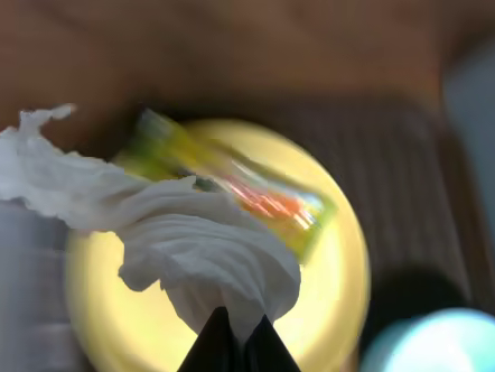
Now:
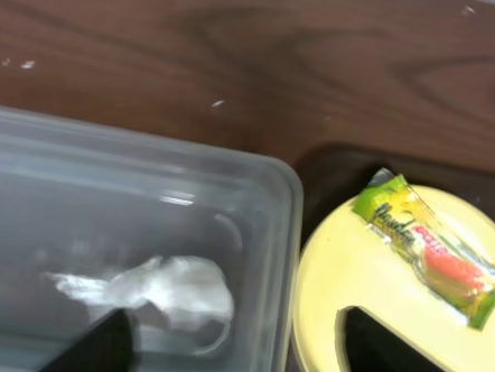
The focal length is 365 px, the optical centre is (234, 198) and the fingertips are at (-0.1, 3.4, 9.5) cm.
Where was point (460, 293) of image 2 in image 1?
[283, 230]
